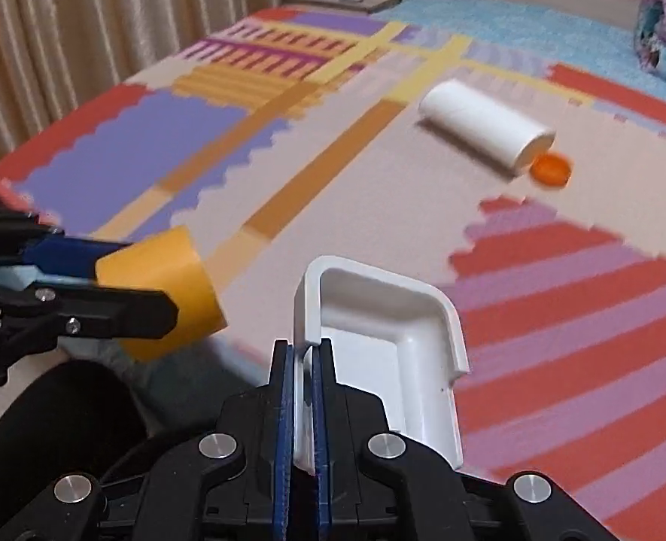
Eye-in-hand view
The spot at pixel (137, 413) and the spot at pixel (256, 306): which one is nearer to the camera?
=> The spot at pixel (256, 306).
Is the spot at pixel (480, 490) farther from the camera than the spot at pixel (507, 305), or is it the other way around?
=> The spot at pixel (507, 305).
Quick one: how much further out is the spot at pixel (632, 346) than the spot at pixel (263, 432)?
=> Approximately 127mm.
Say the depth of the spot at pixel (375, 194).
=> Approximately 305mm.
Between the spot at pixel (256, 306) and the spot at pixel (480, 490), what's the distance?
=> Approximately 185mm.
